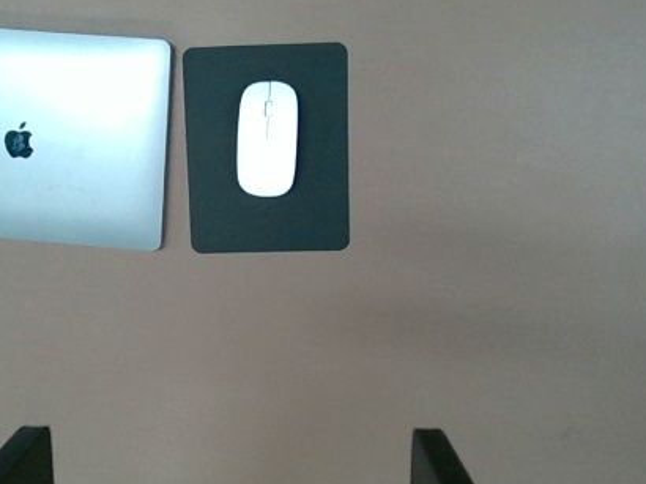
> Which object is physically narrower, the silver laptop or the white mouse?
the white mouse
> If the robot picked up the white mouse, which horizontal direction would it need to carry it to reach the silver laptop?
left
